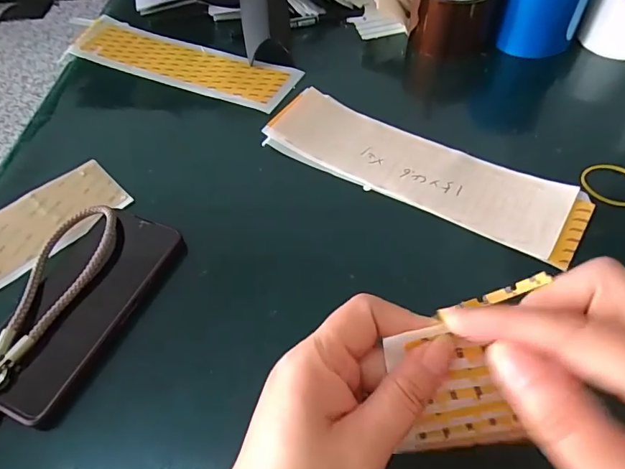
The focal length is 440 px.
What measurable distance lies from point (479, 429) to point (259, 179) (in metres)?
0.279

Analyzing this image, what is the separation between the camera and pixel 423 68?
535mm

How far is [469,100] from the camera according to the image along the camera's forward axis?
568 millimetres

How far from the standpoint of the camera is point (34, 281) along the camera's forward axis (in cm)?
33.0

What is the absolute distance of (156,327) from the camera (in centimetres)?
32.0

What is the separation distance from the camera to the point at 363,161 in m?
0.411

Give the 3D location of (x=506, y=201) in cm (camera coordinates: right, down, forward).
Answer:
(16.6, -2.8, 37.7)

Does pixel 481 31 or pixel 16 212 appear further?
pixel 481 31

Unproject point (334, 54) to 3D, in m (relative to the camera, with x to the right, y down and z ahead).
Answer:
(0.030, -0.250, 0.607)

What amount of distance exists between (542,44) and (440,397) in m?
0.455

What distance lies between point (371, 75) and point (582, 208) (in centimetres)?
36.4

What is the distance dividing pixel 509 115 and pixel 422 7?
0.636 feet

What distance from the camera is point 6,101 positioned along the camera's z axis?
0.561 meters

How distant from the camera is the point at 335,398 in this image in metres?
0.180

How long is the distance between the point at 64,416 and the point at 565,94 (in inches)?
24.23

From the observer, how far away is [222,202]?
394 millimetres

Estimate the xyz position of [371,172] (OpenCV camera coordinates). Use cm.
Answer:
(5.4, -5.7, 40.3)

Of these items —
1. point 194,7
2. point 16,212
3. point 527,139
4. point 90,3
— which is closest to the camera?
point 16,212

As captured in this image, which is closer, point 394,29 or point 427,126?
point 394,29

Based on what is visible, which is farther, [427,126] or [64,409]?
[427,126]

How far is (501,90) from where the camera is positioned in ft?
1.805

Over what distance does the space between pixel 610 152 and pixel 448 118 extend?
0.215m

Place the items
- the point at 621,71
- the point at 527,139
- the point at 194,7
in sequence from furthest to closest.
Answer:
the point at 527,139 → the point at 194,7 → the point at 621,71
